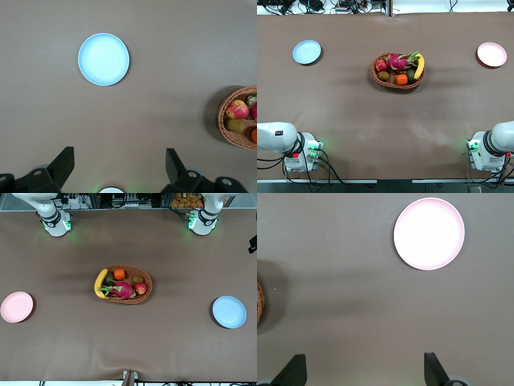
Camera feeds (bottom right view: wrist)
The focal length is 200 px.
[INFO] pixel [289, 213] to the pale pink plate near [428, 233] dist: 41 centimetres
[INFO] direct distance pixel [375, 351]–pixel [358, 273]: 26 centimetres
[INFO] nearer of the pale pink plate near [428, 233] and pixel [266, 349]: The pale pink plate near [428, 233]
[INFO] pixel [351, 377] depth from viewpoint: 69 centimetres
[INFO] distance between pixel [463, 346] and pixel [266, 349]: 66 centimetres
